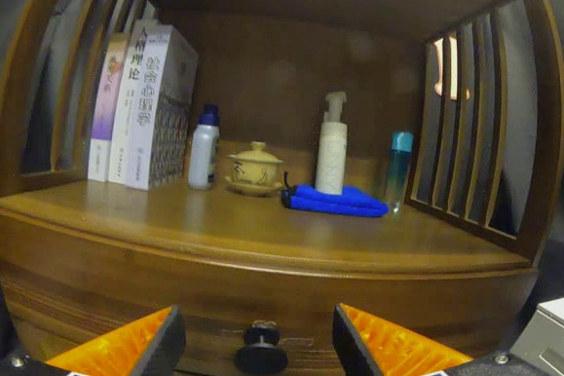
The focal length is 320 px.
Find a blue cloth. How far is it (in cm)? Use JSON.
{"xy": [355, 204], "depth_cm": 40.7}
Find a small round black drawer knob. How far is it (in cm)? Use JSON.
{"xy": [260, 359], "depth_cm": 19.6}
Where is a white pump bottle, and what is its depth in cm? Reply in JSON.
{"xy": [333, 135], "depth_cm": 48.4}
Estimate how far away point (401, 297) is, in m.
0.22
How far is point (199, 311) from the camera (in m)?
0.22
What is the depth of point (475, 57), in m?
0.35
